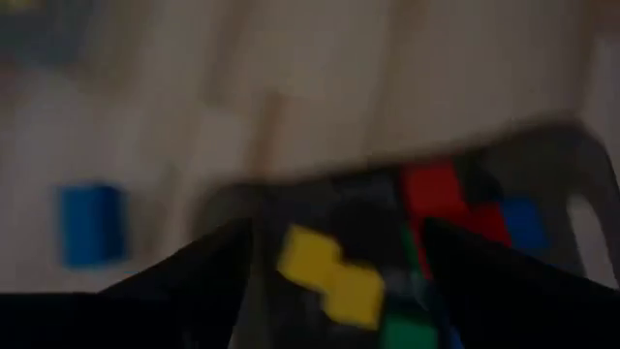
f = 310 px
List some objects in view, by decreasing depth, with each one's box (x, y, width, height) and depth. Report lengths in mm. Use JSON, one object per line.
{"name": "gray blurry object", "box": [0, 0, 95, 66], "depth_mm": 267}
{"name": "blue block", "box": [59, 184, 68, 84], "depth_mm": 219}
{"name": "green block", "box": [401, 226, 19, 45], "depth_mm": 215}
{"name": "yellow block", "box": [278, 225, 62, 67], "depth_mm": 192}
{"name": "yellow block", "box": [323, 265, 62, 65], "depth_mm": 190}

